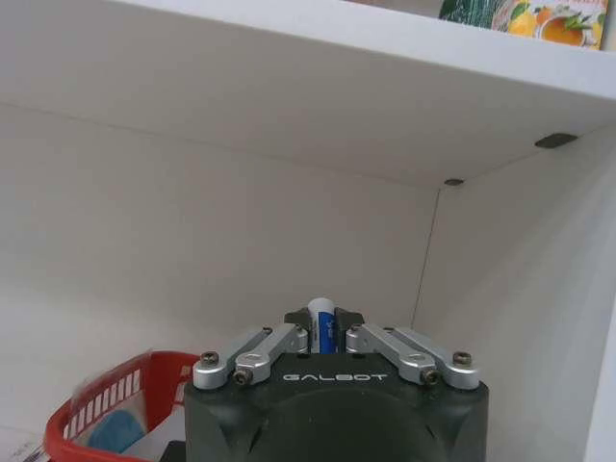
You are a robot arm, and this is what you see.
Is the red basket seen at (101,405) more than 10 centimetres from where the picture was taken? Yes.
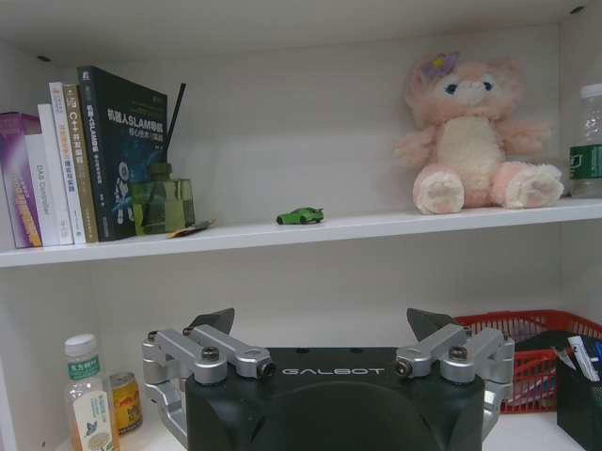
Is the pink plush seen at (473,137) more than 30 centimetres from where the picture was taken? Yes.
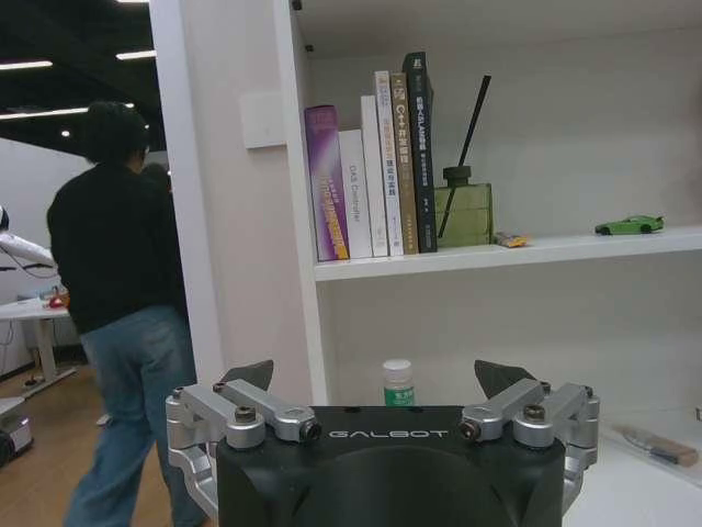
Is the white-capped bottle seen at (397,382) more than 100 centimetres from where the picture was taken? No.
